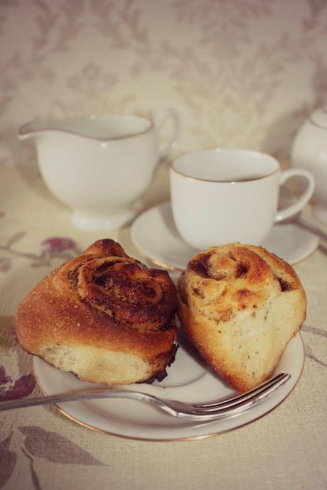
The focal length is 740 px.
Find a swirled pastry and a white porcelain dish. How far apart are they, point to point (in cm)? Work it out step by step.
Swirled pastry: at (102, 317), depth ≈ 42.9 cm
White porcelain dish: at (170, 387), depth ≈ 43.9 cm
Offset across the image ≈ 5.8 cm
Depth offset = 43.9 - 42.9 = 1.0 cm
Total distance = sqrt(offset across the image^2 + depth offset^2) = sqrt(5.8^2 + 1.0^2) = 5.9 cm
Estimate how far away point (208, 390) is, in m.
0.435
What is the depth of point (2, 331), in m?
0.508
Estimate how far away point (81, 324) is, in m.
0.426
